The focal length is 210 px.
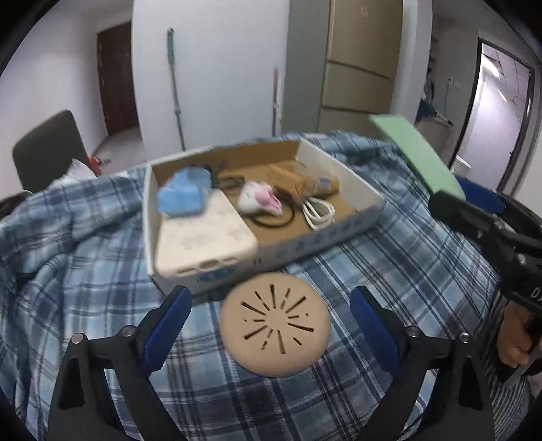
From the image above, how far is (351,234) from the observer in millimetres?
213

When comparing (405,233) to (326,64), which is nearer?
(405,233)

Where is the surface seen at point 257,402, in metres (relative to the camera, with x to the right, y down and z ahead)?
(-0.009, 0.116, 0.104)

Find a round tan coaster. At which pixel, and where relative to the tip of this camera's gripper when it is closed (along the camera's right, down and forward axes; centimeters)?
(276,325), offset (0.4, 3.3, 0.4)

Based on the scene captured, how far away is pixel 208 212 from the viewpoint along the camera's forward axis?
185mm

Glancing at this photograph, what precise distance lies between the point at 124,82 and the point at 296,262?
4072 mm

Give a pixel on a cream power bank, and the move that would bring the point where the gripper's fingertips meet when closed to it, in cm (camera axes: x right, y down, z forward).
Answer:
(206, 241), offset (-4.5, -2.6, 1.1)

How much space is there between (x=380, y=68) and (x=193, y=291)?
129.9 centimetres

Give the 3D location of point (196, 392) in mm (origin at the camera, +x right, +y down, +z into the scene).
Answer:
(-51, 113, 104)

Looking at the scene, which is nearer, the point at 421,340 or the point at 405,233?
the point at 421,340

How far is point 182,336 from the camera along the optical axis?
13.5 centimetres

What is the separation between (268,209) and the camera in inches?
8.90

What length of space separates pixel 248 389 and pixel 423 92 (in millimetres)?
1943

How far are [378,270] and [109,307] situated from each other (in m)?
0.26

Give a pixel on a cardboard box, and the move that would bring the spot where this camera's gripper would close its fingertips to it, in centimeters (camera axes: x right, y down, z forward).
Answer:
[358,190], offset (11.0, -8.3, 11.1)

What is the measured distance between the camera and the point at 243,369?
0.12 metres

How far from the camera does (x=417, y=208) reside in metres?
0.27

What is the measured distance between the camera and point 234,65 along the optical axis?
96.2 cm

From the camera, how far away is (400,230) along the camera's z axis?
0.22 meters

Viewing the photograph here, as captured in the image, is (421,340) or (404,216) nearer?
(421,340)

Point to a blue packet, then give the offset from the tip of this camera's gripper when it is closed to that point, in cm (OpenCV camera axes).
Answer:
[184, 195], offset (-7.5, -6.4, 3.9)

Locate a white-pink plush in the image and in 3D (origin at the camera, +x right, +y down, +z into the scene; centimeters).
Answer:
(259, 200), at (-1.2, -3.0, 22.0)
